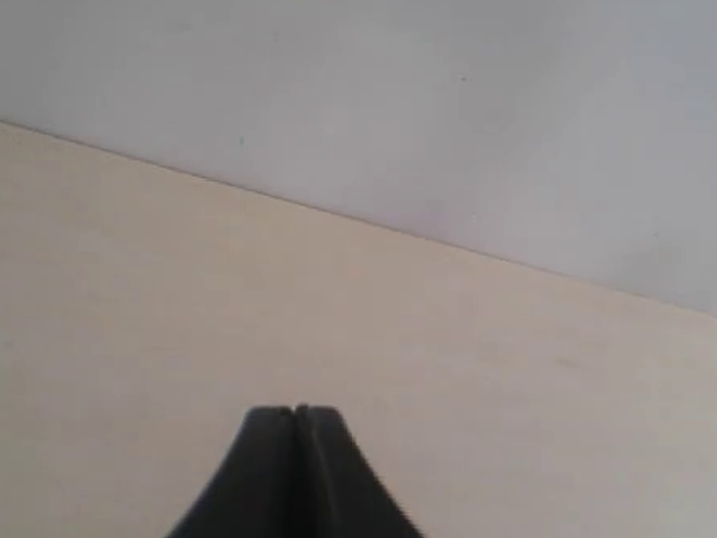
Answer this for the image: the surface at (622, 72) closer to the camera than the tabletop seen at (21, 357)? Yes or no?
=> no
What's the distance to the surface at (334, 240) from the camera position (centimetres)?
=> about 70.4 cm
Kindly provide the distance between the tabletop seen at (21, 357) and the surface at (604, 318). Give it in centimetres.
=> about 57.6 cm
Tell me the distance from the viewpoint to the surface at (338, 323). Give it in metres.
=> about 0.617 m
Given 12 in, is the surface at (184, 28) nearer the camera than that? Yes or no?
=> no
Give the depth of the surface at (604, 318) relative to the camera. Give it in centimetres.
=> about 82.6 cm
